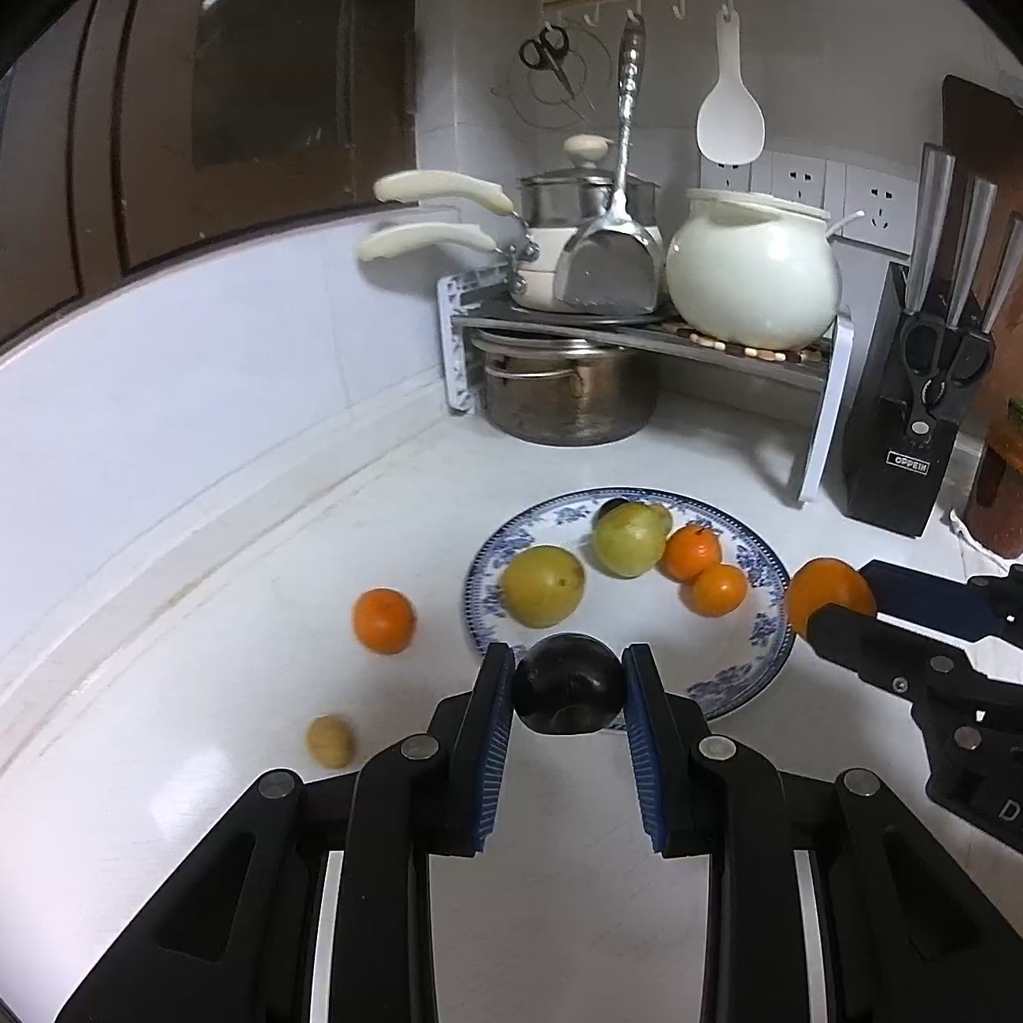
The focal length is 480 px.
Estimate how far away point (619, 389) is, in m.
0.457
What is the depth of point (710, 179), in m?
0.424
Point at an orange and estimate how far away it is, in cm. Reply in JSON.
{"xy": [382, 612], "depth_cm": 26.4}
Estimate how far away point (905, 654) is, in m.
0.101
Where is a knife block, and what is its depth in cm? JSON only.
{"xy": [894, 470], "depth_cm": 34.6}
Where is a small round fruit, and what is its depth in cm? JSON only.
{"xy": [544, 581], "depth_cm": 27.0}
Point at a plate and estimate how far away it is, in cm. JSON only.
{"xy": [719, 662], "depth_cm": 26.4}
